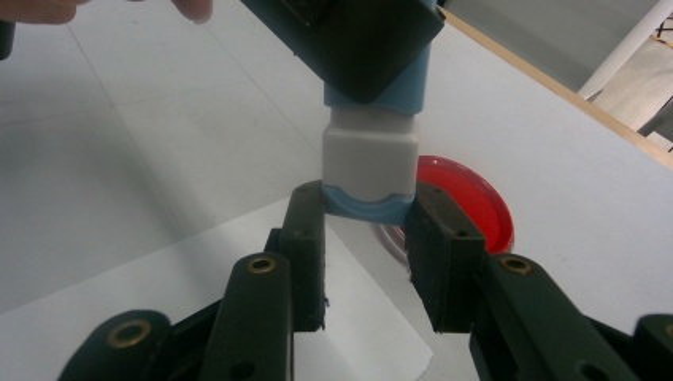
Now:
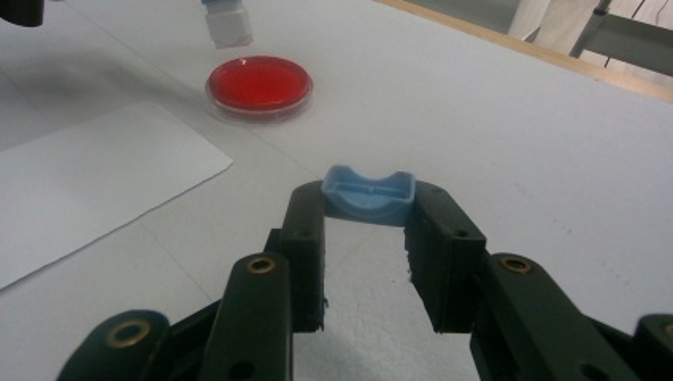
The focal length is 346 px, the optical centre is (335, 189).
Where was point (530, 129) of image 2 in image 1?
out of view
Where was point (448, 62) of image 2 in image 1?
[637, 198]
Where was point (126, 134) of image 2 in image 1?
hidden
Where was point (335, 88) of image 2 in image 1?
[522, 219]
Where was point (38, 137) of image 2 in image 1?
[163, 245]
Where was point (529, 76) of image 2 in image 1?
out of view
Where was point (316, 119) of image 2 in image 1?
hidden
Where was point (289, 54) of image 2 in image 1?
[454, 145]
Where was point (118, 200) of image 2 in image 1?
out of view
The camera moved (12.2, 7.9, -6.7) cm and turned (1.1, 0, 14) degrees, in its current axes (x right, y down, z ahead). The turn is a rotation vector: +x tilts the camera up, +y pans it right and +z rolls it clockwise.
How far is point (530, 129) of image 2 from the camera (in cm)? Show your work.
In image 1: out of view, so can't triangulate
Estimated depth ≈ 26.7 cm
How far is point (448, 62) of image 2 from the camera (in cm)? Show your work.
In image 1: (637, 198)
Lens distortion: small
With the camera's turn undone = (637, 198) rotated by (-1.1, 0, -14) degrees = (631, 131)
Disparity in x = 631 - 448 = 183 px
Pixels from centre = 631 - 335 = 296 px
Depth = (focal length × move right - pixels from centre × move ahead) / disparity = (346 × 12.2 - 296 × (-6.7)) / 183 = (4221.2 - (-1983.2)) / 183 = 6204.4 / 183 = 33.9 cm
